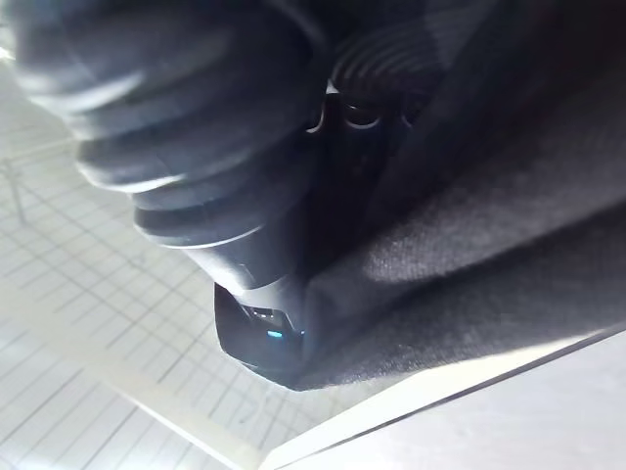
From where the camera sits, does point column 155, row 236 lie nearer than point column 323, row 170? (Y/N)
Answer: Y
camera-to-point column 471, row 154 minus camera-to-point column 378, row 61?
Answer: about -0.026 m
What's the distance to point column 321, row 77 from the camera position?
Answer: about 0.066 m
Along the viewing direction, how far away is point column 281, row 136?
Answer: about 0.066 m
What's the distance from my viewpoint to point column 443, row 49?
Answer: about 0.055 m
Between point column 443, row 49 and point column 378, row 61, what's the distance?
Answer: about 0.018 m
